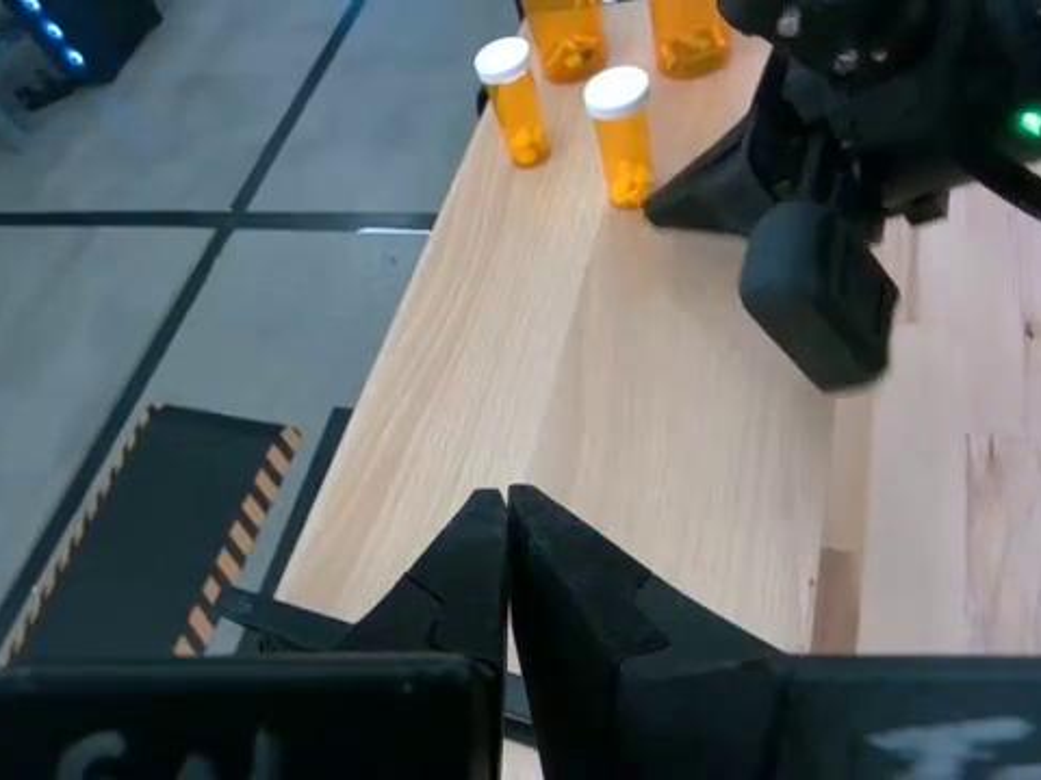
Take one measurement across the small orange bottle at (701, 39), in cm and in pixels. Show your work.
True size ≈ 3.8 cm
Endpoints: (656, 39), (729, 39)
Apparent size = 729 - 656 = 73 px
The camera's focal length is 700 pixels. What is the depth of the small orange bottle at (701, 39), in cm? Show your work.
Depth = focal length · true size / apparent size = 700 · 3.8 / 73 = 36.4 cm
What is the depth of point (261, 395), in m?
1.722
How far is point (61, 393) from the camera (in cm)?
200.5
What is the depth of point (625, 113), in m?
0.301
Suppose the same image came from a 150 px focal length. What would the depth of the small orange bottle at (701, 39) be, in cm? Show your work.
Depth = focal length · true size / apparent size = 150 · 3.8 / 73 = 7.8 cm
